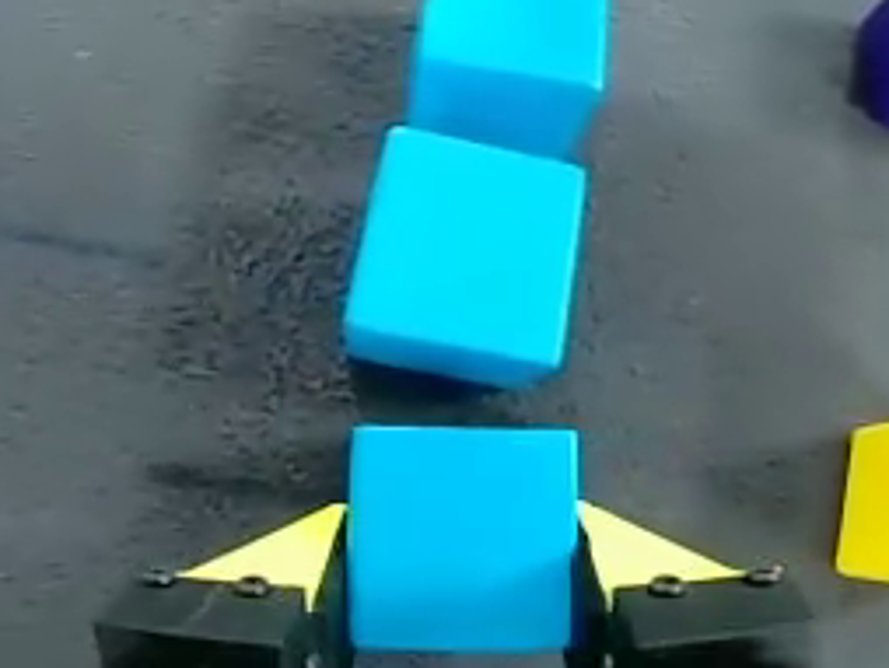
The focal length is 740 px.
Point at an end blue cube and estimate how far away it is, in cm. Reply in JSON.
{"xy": [512, 43], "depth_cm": 11.4}
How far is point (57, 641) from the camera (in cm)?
10.2
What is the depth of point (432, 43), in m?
0.112
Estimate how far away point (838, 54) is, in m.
0.162
